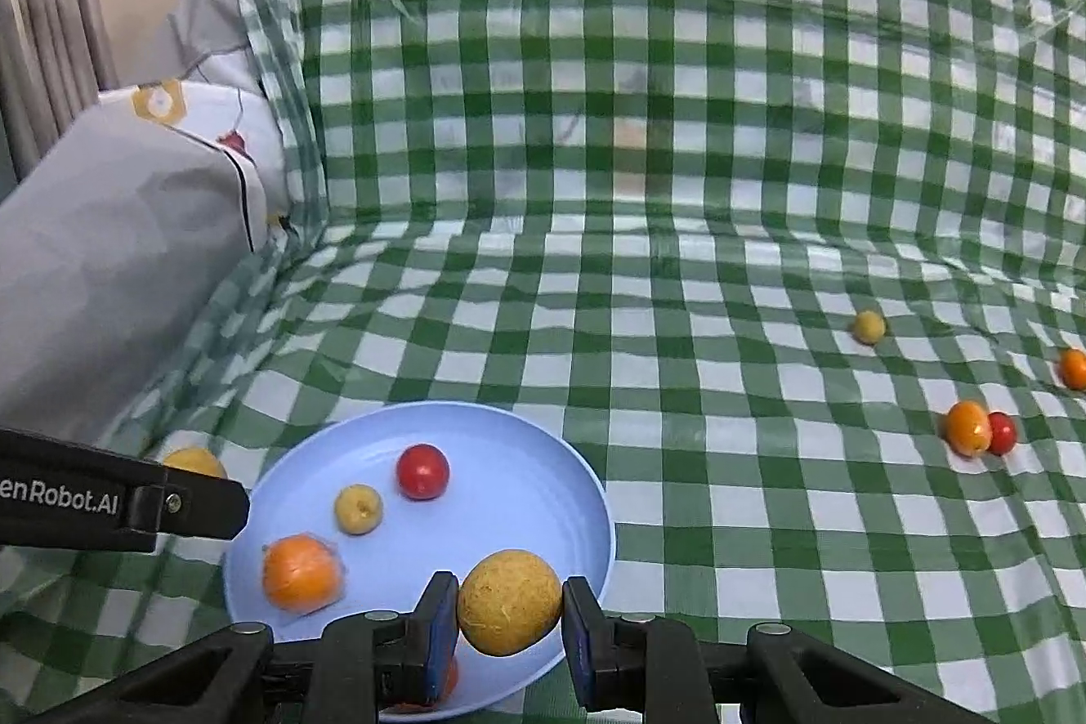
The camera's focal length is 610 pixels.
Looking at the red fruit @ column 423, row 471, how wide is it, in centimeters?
I'd say 3.0 centimeters.
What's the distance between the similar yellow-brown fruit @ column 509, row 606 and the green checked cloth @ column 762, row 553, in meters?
Straight line: 0.217 meters.
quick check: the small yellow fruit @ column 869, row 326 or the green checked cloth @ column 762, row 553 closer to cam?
Closer: the green checked cloth
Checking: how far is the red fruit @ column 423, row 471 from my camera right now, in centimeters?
It's about 32.8 centimeters away.
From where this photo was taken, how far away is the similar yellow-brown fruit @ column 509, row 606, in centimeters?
Maybe 13.2 centimeters.
